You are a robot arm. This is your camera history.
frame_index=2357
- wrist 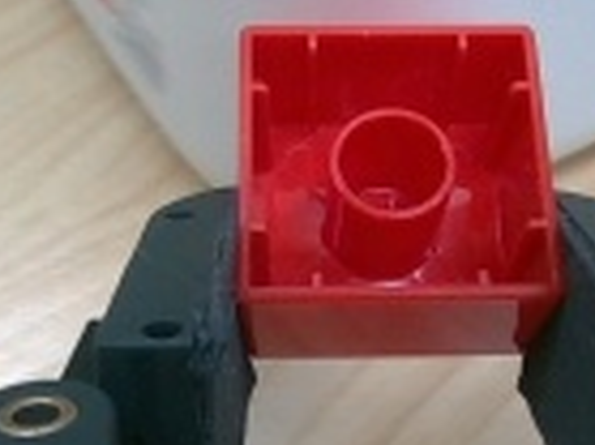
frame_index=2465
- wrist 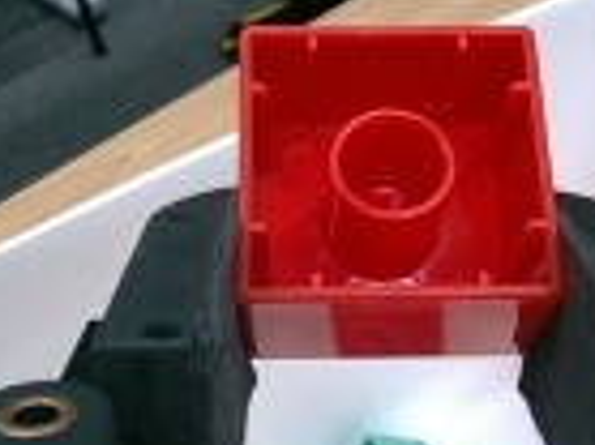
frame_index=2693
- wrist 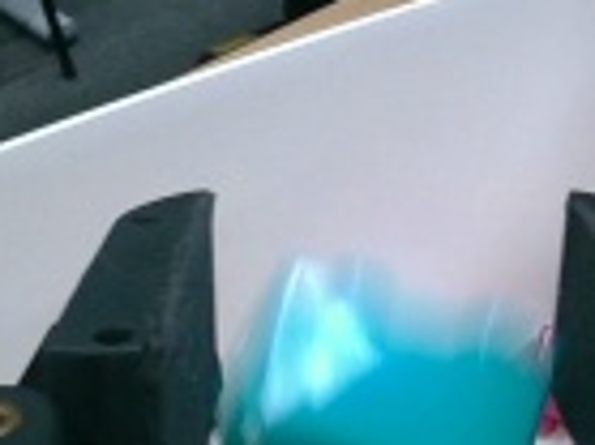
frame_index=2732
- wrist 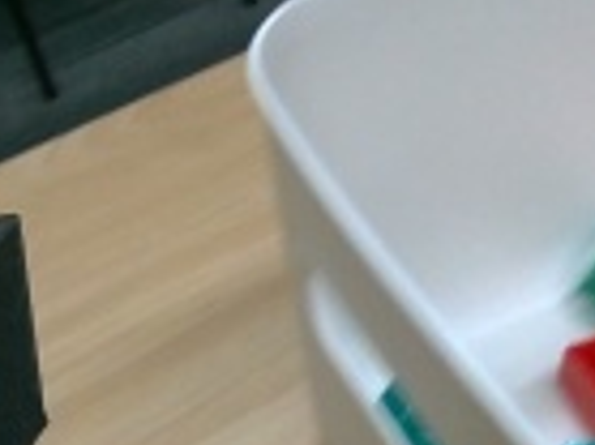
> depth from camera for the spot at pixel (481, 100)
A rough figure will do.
approximately 27cm
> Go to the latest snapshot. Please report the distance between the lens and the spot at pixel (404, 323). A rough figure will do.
approximately 16cm
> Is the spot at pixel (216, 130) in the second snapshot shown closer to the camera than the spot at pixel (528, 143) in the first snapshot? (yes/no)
no
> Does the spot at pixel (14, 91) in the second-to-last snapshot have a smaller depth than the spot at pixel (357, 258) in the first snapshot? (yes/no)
no
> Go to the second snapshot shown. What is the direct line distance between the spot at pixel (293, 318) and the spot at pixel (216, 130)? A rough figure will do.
approximately 37cm
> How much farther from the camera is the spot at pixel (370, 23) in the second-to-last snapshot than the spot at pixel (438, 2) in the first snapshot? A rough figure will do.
12cm
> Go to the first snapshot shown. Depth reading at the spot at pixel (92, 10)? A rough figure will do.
approximately 17cm
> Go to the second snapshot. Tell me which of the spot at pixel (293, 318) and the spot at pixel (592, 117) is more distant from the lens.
the spot at pixel (592, 117)
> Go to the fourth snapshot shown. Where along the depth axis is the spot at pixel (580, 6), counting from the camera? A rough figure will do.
approximately 27cm
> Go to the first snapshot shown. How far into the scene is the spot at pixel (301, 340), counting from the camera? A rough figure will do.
approximately 10cm
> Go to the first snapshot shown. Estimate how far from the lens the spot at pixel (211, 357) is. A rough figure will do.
approximately 8cm
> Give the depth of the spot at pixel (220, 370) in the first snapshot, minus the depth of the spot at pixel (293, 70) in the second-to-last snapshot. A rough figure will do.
-13cm
